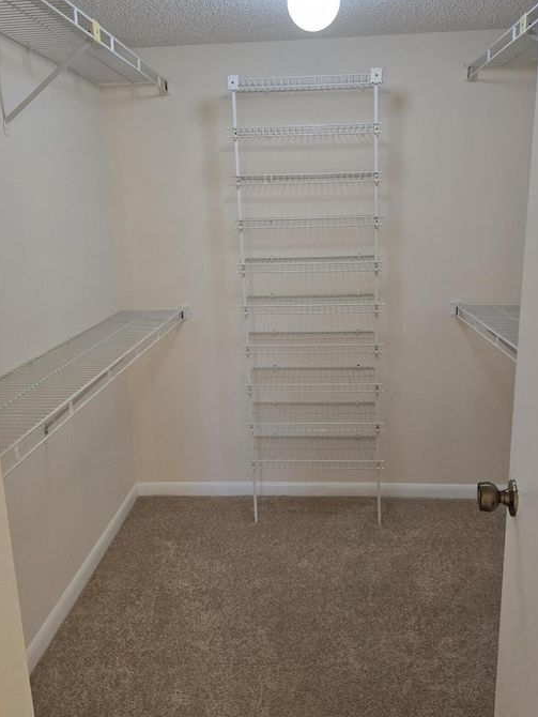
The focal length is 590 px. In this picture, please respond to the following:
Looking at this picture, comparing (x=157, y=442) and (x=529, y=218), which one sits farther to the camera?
(x=157, y=442)

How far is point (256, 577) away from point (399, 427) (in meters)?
1.11

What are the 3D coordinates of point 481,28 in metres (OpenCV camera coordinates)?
(0.96, -1.48, 2.63)

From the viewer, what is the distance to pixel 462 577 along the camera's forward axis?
252cm

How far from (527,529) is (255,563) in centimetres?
186

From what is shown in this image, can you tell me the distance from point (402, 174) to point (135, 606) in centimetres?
227

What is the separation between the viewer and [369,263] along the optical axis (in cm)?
293

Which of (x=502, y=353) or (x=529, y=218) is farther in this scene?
(x=502, y=353)

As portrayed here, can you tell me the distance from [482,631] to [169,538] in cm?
147

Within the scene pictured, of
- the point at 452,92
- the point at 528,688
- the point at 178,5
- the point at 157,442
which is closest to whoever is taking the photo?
the point at 528,688

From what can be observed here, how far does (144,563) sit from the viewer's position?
2.70 m

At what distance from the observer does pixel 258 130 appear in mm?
2811

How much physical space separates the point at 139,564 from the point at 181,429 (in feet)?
2.60

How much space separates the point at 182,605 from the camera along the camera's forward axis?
240cm

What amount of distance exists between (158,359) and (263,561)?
118 cm

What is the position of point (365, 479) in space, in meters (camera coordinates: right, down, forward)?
(0.53, 0.67, 3.24)

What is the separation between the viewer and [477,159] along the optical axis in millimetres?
2783

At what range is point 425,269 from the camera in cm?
293

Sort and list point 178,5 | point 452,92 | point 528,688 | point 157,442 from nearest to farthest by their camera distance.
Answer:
point 528,688
point 178,5
point 452,92
point 157,442

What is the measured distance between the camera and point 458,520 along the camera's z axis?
2970mm

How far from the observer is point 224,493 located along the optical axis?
332 centimetres

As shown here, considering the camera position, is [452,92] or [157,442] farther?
[157,442]

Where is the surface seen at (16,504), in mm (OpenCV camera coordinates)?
(-855, 494, 2008)
